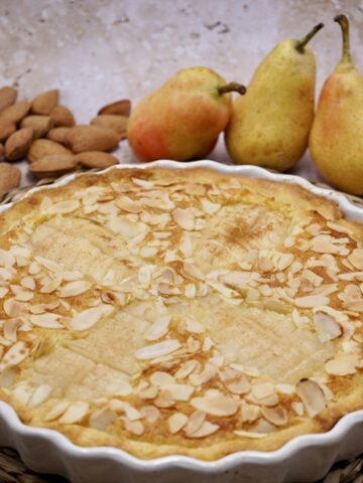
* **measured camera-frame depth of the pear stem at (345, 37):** 64 cm
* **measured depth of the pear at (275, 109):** 66 cm
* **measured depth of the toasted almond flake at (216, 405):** 50 cm
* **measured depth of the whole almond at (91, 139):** 70 cm
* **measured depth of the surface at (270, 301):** 54 cm
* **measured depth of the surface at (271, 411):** 50 cm
